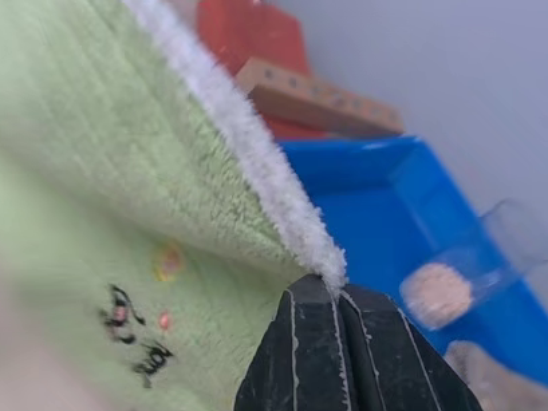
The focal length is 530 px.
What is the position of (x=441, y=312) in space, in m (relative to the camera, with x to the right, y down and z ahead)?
(0.145, 0.093, 0.452)

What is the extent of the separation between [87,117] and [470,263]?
1.202 feet

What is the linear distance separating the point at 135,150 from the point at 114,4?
2.9 centimetres

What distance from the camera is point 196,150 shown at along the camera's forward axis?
0.331 ft

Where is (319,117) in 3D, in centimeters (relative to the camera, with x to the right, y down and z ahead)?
(4.5, -8.5, 52.1)

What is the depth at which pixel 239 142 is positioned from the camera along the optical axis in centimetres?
9.6

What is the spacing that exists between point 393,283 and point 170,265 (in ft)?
1.287

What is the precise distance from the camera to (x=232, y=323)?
125 millimetres

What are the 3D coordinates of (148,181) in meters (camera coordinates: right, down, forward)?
(-0.026, -0.005, 0.113)

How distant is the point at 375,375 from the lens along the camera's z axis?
0.065 meters

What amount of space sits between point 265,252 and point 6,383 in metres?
0.246

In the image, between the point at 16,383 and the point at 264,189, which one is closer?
the point at 264,189

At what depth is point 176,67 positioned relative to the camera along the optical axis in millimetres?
100

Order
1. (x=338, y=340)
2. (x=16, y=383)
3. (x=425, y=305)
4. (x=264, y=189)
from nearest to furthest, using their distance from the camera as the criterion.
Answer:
(x=338, y=340), (x=264, y=189), (x=16, y=383), (x=425, y=305)

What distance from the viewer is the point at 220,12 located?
1.876 feet

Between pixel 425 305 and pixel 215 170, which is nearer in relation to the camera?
pixel 215 170

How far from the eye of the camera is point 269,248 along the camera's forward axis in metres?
0.095

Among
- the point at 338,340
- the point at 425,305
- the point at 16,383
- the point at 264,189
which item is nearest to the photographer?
the point at 338,340

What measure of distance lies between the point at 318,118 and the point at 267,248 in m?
0.438

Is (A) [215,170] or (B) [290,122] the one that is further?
(B) [290,122]

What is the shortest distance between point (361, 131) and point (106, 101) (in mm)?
456

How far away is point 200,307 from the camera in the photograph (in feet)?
0.436

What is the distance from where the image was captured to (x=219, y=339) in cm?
13.0
